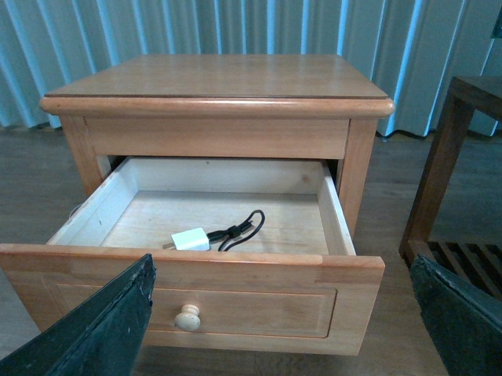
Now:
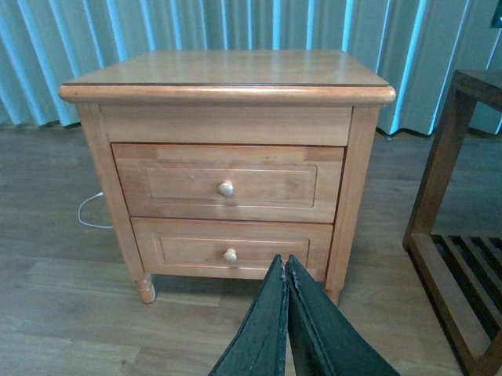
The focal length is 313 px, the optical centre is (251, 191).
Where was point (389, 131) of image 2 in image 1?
[384, 133]
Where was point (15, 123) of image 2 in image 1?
[3, 125]
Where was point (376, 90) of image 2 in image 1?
[374, 103]
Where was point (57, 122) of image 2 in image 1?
[47, 124]
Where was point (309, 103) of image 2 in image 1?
[304, 116]
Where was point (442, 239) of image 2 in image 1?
[439, 246]
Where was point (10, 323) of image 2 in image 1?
out of view
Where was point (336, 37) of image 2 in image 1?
[332, 38]
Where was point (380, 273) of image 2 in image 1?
hidden
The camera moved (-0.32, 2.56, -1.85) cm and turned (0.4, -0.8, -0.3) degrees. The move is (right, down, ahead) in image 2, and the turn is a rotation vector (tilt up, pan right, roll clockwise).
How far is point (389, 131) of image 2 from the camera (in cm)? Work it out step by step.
Same point in image 1: (384, 133)
Lens distortion: small
Corrected for the turn = (384, 133) rotated by (-0.4, 0.8, 0.3) degrees = (389, 136)
Shift in y = 136 - 131 = 5 px, too small to triangulate
Depth ~ 157.1 cm
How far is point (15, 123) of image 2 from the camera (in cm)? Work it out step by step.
Same point in image 1: (3, 125)
Lens distortion: small
Corrected for the turn = (3, 125) rotated by (-0.4, 0.8, 0.3) degrees = (11, 127)
Shift in x = 11 - 15 = -4 px, too small to triangulate
Depth ~ 179.9 cm
